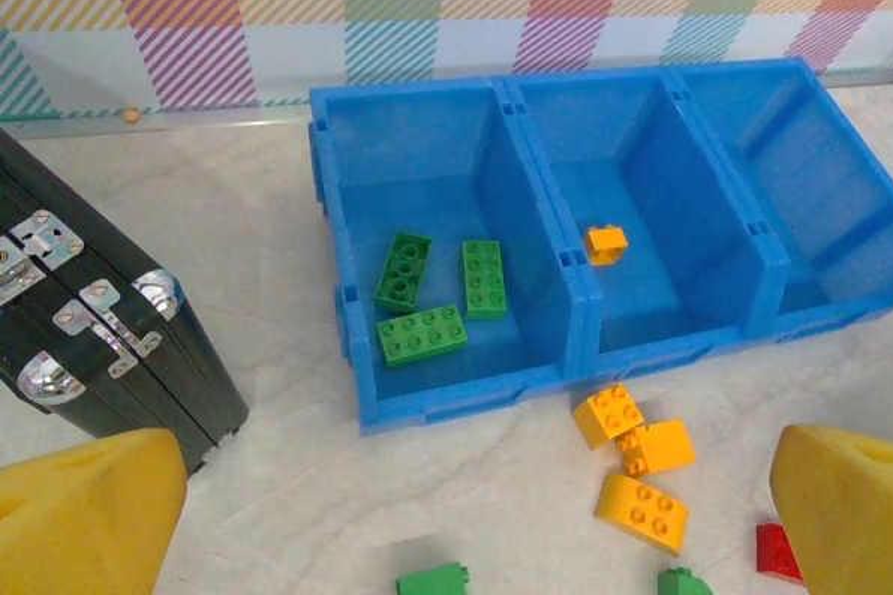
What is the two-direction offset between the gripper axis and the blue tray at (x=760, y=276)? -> In gripper coordinates, pointing the fingers straight at the blue tray at (x=760, y=276) calls for a shift of 21.0 centimetres to the right and 14.0 centimetres down.
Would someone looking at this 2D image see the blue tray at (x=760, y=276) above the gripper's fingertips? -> Yes.
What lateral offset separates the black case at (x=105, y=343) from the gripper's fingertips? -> About 13.9 centimetres to the left, I think.
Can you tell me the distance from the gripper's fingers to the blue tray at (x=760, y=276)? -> 39.3 centimetres.
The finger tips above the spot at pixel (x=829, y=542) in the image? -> Yes.
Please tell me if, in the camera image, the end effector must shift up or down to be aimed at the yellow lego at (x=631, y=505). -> Down, in its own frame.
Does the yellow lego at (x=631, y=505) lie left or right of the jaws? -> Right!
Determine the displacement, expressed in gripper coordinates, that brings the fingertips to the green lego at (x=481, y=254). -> Move 0.9 centimetres to the right, 15.5 centimetres down and 36.6 centimetres forward.
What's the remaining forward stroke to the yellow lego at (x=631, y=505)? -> I'd say 21.6 centimetres.
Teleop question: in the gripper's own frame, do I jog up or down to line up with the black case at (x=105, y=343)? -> Go down.
